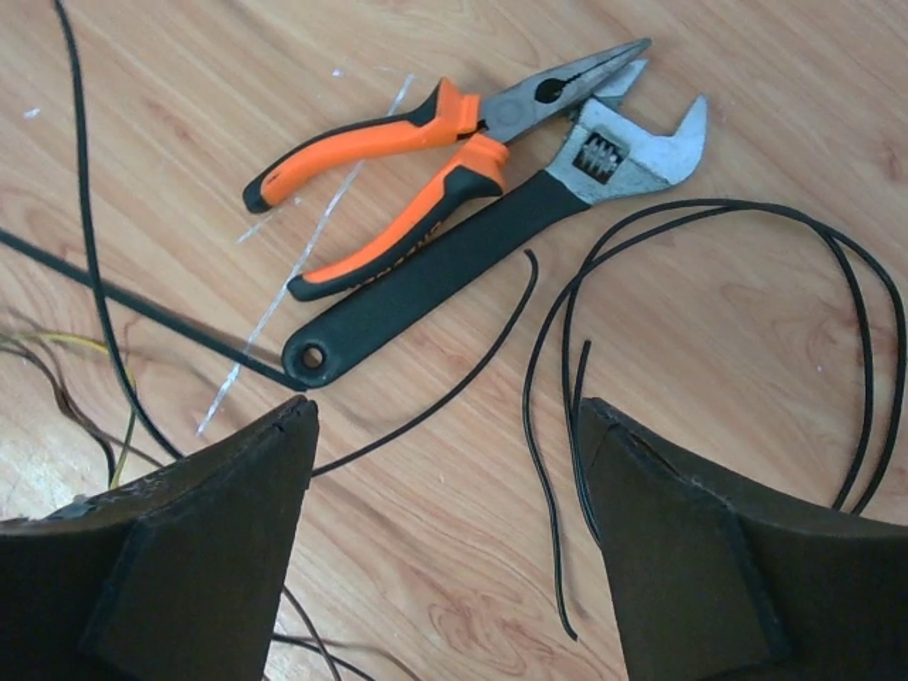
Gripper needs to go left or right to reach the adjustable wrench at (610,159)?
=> right
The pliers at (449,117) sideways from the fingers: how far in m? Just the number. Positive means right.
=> 0.006
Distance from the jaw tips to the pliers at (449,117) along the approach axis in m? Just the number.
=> 0.107
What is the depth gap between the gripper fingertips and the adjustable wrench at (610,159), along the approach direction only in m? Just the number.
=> 0.105
